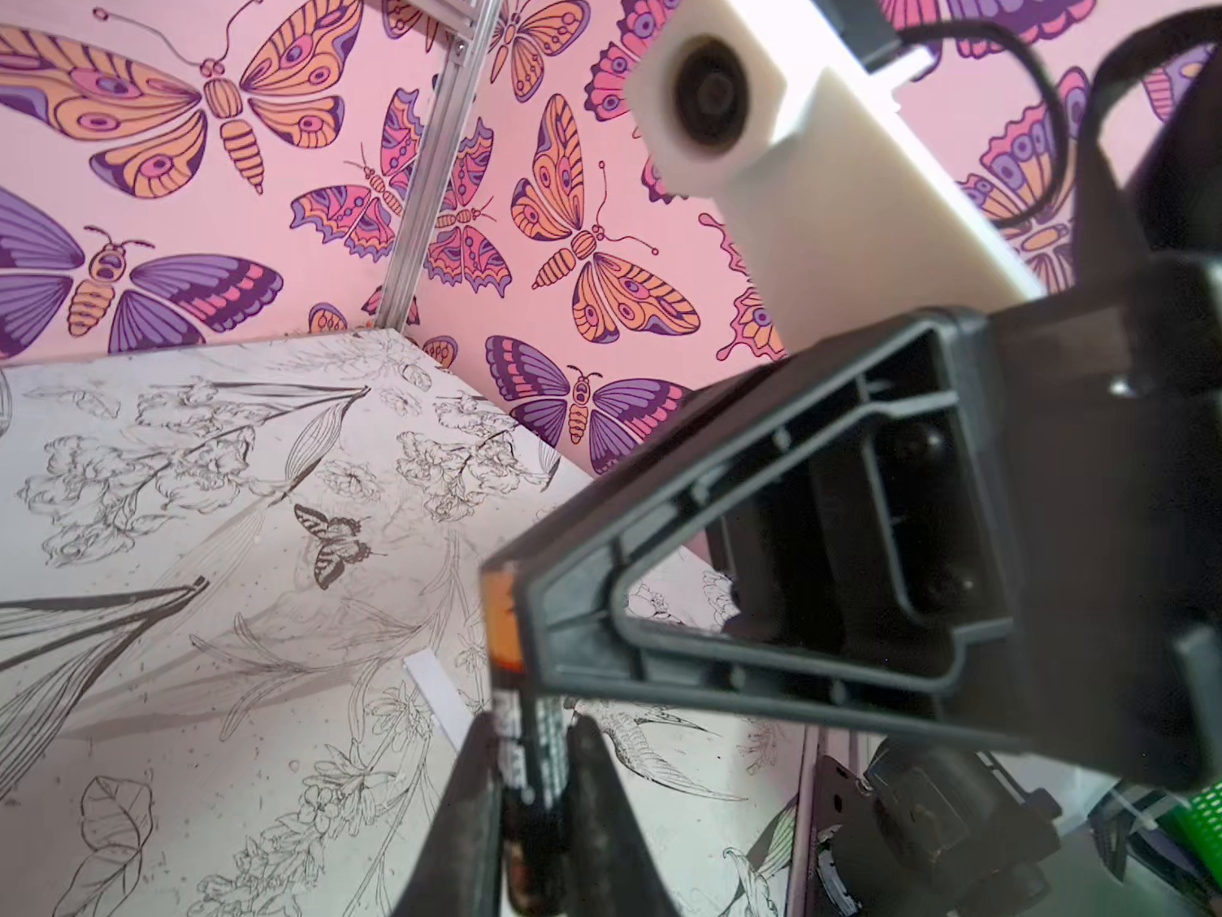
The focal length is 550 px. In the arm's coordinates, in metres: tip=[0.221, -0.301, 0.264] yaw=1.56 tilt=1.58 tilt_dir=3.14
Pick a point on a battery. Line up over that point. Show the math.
Battery: pixel (532, 793)
Where the gripper would land: (537, 745)
Gap right in the picture ≈ -0.006 m
Gap up in the picture ≈ -0.017 m
Picture right, in the arm's axes = (cos(yaw), sin(yaw)) = (cos(1.56), sin(1.56)) = (0.011, 1.000)
Picture up, in the arm's axes = (-sin(yaw), cos(yaw)) = (-1.000, 0.011)
Move = gap right * picture right + gap up * picture up = -0.006 * (0.011, 1.000) + (-0.017) * (-1.000, 0.011) = (0.017, -0.006) m
Target = tip + move = (0.221, -0.301) + (0.017, -0.006) = (0.238, -0.307) m
Length of the move = sqrt(0.017^2 + (-0.006)^2) = 0.018 m
Lined up before the move (within 0.02 m)? 0.018 < 0.02, so yes
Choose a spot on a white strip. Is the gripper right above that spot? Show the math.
White strip: pixel (439, 695)
Where the gripper would land: (537, 745)
Gap right in the picture ≈ 0.022 m (measured parallel to the ground, though from here the point appears left of the landing spot)
Gap up in the picture ≈ 0.209 m
Picture right, in the arm's axes = (cos(yaw), sin(yaw)) = (cos(1.56), sin(1.56)) = (0.011, 1.000)
Picture up, in the arm's axes = (-sin(yaw), cos(yaw)) = (-1.000, 0.011)
Move = gap right * picture right + gap up * picture up = 0.022 * (0.011, 1.000) + 0.209 * (-1.000, 0.011) = (-0.209, 0.024) m
Target = tip + move = (0.221, -0.301) + (-0.209, 0.024) = (0.012, -0.277) m
Length of the move = sqrt((-0.209)^2 + 0.024^2) = 0.210 m
Lined up (within 0.02 m)? 0.210 >= 0.02, so no
